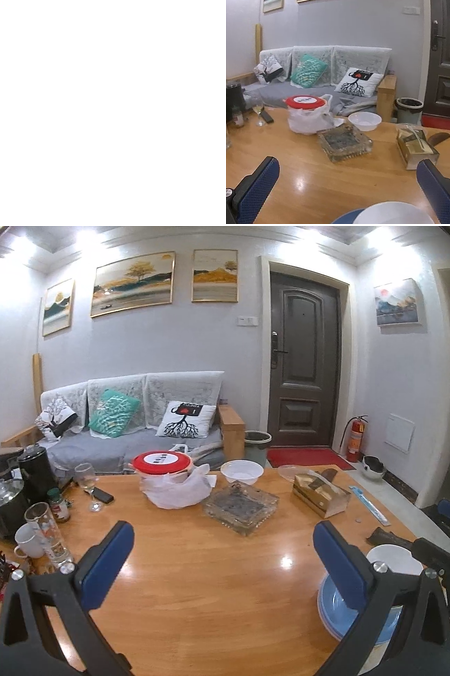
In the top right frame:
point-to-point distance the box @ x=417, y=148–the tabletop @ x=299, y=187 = 0.349 m
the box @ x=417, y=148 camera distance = 0.436 m
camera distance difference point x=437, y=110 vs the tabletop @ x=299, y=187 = 1.509 m
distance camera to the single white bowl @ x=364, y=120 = 0.761 m
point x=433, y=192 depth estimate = 0.076 m
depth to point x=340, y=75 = 1.847 m
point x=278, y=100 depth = 1.492 m
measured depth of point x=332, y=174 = 0.446 m
